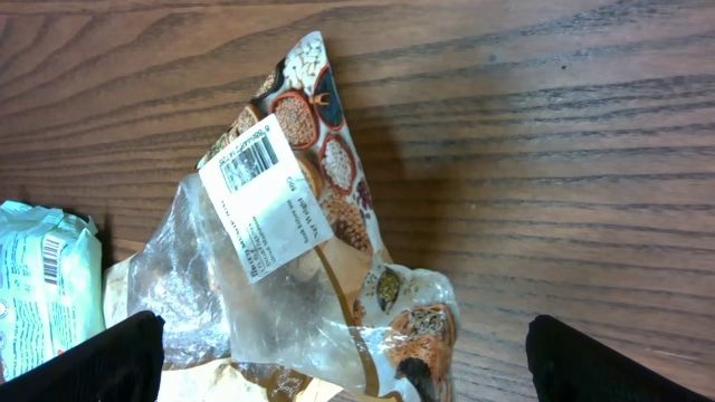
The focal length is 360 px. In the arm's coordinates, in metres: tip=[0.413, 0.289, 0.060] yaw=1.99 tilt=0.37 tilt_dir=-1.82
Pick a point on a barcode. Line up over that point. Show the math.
Barcode: at (251, 161)
Going straight down, the gripper lands at: (374, 295)
Offset right in the image: about -0.048 m
Offset up in the image: about 0.040 m
Image right, in the arm's axes = (cos(yaw), sin(yaw)) = (cos(1.99), sin(1.99)) = (-0.407, 0.913)
Image up, in the arm's axes = (-sin(yaw), cos(yaw)) = (-0.913, -0.407)
Move = offset right * image right + offset up * image up = -0.048 * (-0.407, 0.913) + 0.040 * (-0.913, -0.407) = (-0.017, -0.060) m
Target = tip + move = (0.413, 0.289) + (-0.017, -0.060) = (0.396, 0.229) m
Length of the move = sqrt((-0.017)^2 + (-0.060)^2) = 0.062 m
Lined up already (within 0.02 m)? 0.062 >= 0.02, so no
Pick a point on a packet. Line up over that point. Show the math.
Packet: at (50, 250)
Going straight down, the gripper lands at: (374, 295)
Offset right in the image: about -0.186 m
Offset up in the image: about -0.015 m (as if seen from straight overhead; perspective puts the point's pixel above the landing spot)
Image right, in the arm's axes = (cos(yaw), sin(yaw)) = (cos(1.99), sin(1.99)) = (-0.407, 0.913)
Image up, in the arm's axes = (-sin(yaw), cos(yaw)) = (-0.913, -0.407)
Move = offset right * image right + offset up * image up = -0.186 * (-0.407, 0.913) + (-0.015) * (-0.913, -0.407) = (0.089, -0.164) m
Target = tip + move = (0.413, 0.289) + (0.089, -0.164) = (0.502, 0.125) m
Length of the move = sqrt(0.089^2 + (-0.164)^2) = 0.187 m
Lined up already (within 0.02 m)? 0.187 >= 0.02, so no
